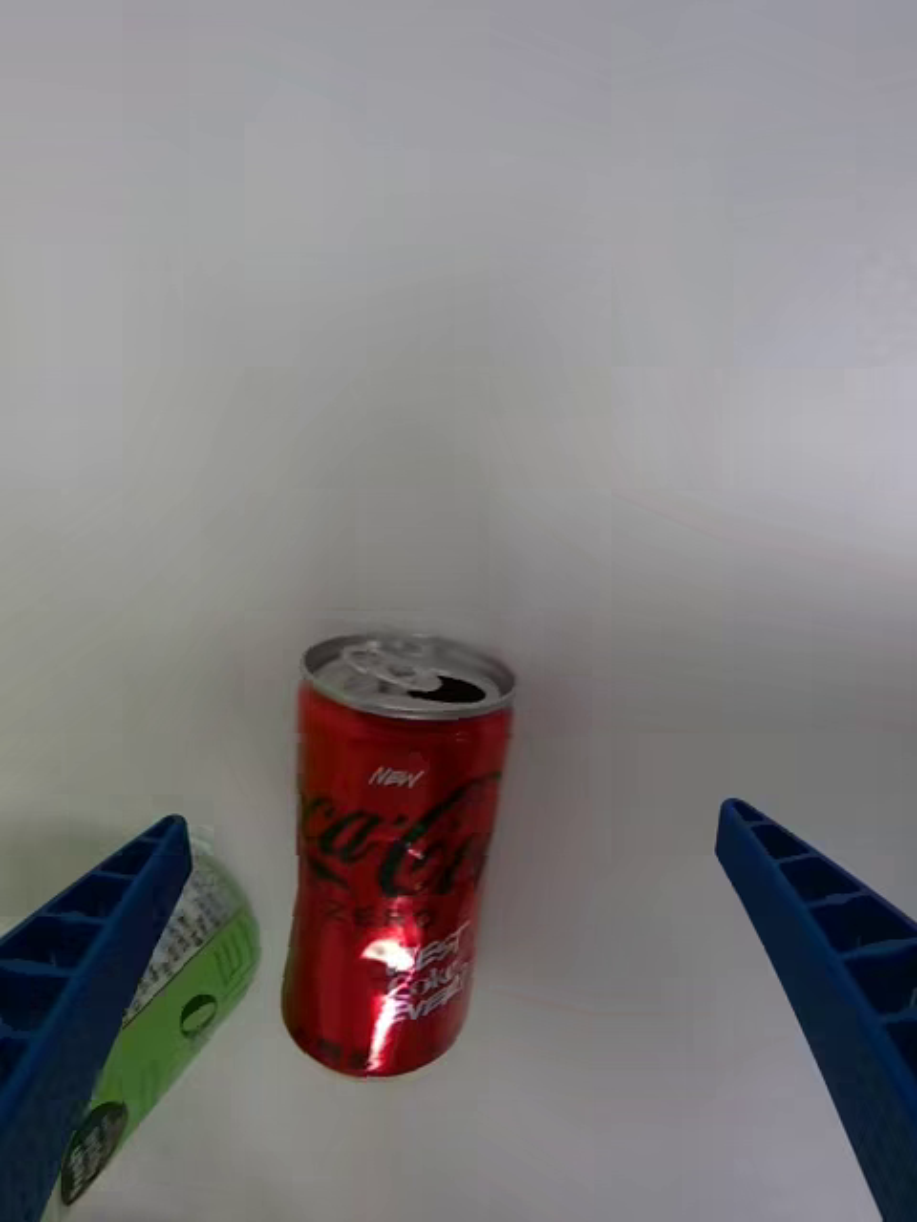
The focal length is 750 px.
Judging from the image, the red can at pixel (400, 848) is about 4 inches long.
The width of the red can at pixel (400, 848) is 2 inches.
